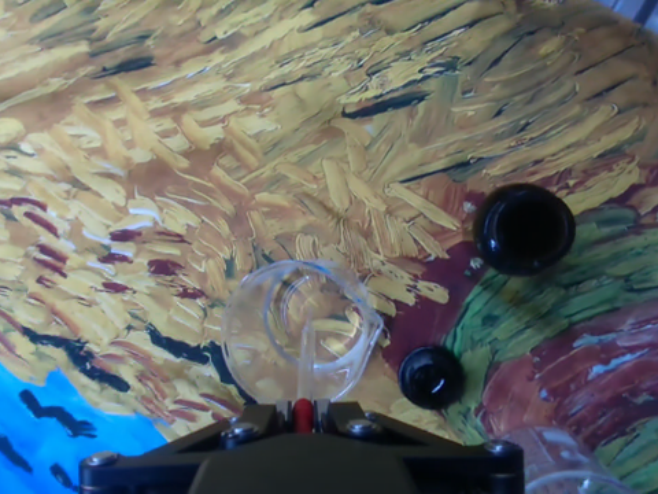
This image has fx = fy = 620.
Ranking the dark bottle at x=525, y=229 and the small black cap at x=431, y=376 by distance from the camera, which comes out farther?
The small black cap.
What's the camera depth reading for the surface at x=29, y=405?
Approx. 18.8 inches.
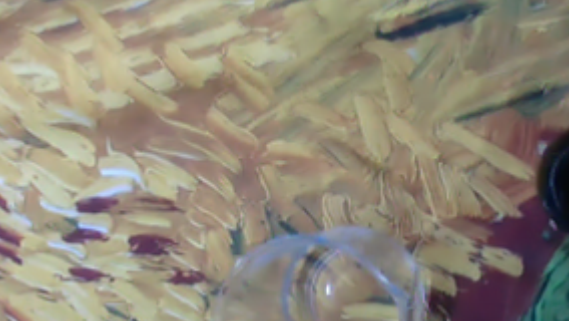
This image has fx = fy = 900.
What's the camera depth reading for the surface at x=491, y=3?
Approx. 18.9 inches.
